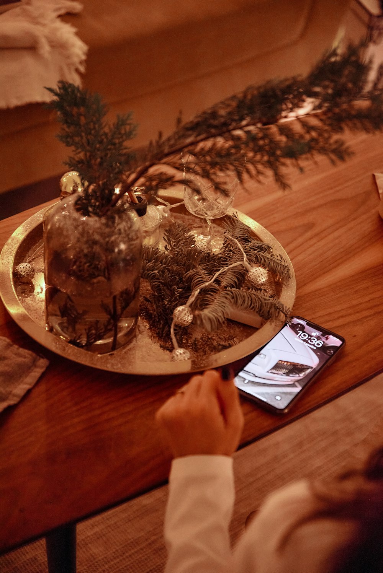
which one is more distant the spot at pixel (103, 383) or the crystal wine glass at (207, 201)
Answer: the crystal wine glass at (207, 201)
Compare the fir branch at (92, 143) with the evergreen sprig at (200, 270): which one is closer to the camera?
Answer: the fir branch
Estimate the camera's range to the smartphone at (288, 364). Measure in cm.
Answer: 101.3 centimeters
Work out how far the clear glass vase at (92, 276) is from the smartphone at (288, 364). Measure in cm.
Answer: 28.7 centimeters
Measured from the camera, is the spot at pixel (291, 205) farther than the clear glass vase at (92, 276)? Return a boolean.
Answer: true
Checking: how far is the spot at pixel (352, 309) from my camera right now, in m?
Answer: 1.106 meters
